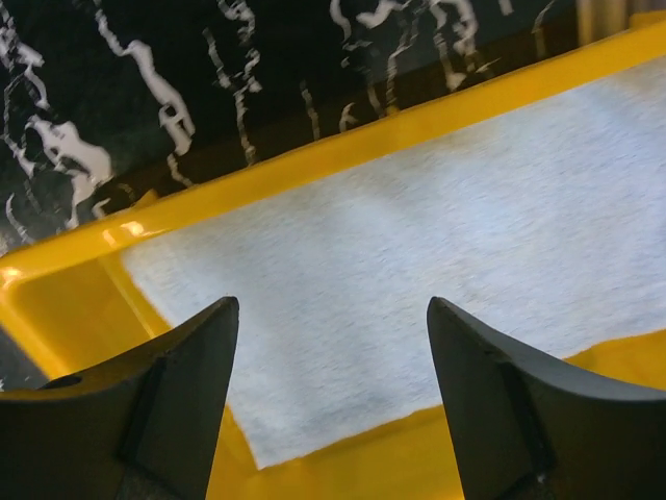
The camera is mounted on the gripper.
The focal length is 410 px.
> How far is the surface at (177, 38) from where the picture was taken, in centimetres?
18.4 centimetres.
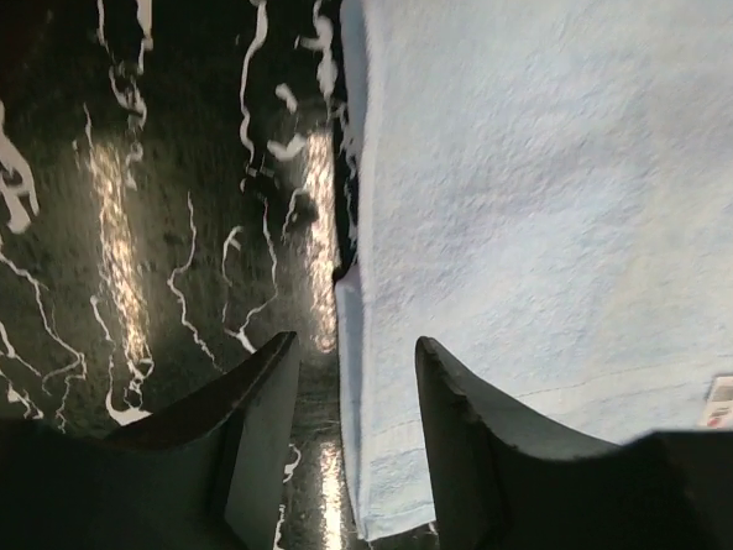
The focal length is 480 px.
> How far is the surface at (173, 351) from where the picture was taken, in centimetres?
22.7 centimetres.
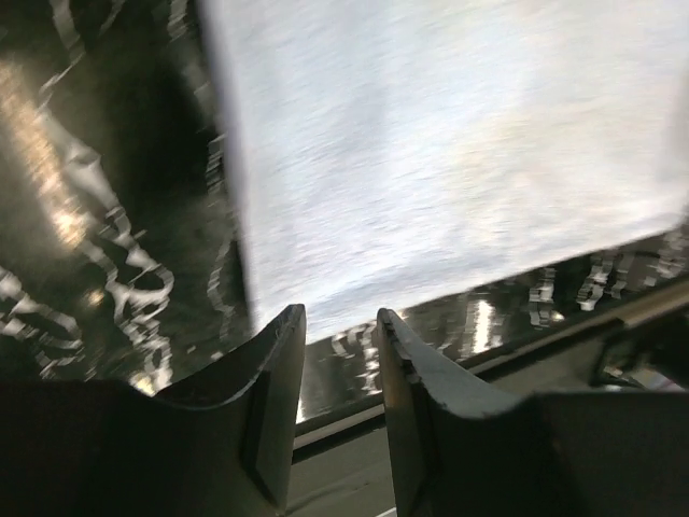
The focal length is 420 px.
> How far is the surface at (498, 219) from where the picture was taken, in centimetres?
24.9 centimetres.
